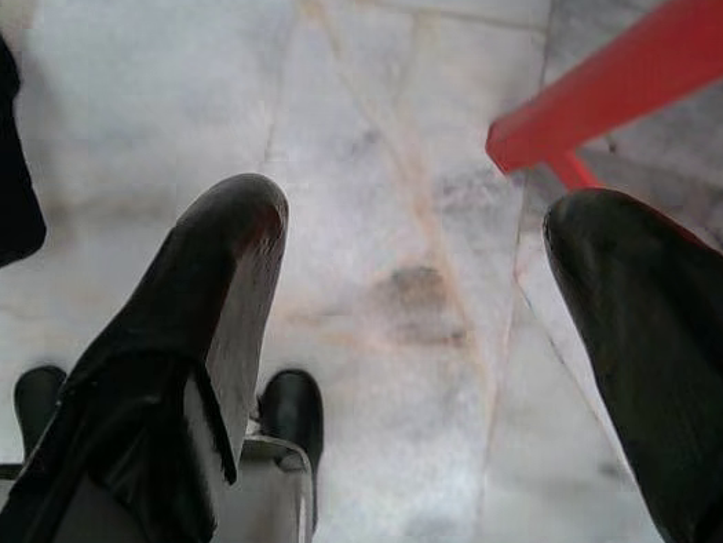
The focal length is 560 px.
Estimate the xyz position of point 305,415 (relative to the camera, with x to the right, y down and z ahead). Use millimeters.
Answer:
(-61, 156, 614)

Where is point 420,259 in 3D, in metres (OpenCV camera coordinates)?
(0.069, -0.014, 0.653)

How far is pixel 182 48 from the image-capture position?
64.1 centimetres

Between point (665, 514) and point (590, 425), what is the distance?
654 mm

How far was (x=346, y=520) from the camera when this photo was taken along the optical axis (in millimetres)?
642

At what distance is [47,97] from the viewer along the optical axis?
0.64 meters

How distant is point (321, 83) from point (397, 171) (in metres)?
0.14

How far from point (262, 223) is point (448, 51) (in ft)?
2.09

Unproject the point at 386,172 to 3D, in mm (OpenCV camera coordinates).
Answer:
(29, -116, 652)

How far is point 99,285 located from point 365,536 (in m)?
0.41

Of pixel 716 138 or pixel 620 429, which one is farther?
pixel 716 138

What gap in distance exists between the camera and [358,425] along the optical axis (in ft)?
2.11

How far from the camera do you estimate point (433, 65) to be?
65.5cm

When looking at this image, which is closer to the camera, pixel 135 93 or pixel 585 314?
pixel 585 314

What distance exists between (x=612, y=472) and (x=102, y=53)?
0.77 m

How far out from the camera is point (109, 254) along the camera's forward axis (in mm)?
633

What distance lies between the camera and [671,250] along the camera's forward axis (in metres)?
0.07

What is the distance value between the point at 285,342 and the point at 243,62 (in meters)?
0.33

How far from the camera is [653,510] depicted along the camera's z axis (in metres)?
0.07

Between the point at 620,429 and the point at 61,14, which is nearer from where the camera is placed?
the point at 620,429

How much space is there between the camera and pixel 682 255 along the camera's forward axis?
0.07m
